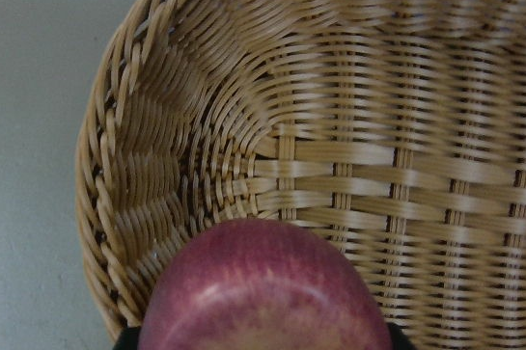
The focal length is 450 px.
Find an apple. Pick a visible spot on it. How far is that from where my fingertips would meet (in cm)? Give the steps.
Where the fingertips would meet: pixel (257, 342), depth ≈ 16.0 cm
Apple: pixel (263, 320), depth ≈ 11.4 cm
Forward = object depth − fingertip depth = 11.4 − 16.0 = -4.6 cm
Right of the fingertips ≈ -0.2 cm
Down from the fingertips ≈ -2.2 cm
Distance = √(forward² + right² + down²) = √((-4.6)² + (-0.2)² + (-2.2)²) = 5.1 cm
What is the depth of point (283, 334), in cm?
11.5
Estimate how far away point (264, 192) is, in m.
0.23
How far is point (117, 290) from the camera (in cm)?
17.8
